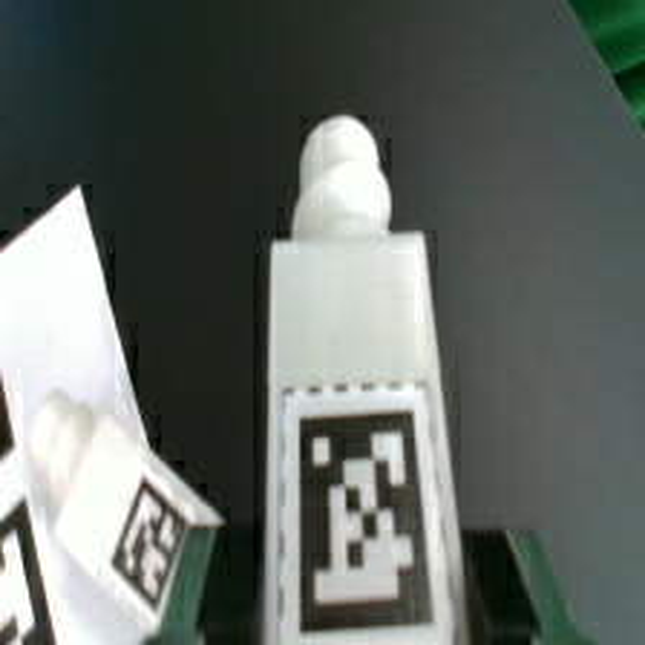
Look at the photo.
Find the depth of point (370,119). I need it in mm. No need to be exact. about 231 mm
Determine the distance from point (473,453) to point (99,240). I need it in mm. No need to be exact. about 181 mm
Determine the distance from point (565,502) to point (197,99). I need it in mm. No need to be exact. about 203 mm
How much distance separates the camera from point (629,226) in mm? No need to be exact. about 216 mm
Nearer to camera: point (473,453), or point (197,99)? point (473,453)
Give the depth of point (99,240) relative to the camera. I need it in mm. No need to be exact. about 219 mm
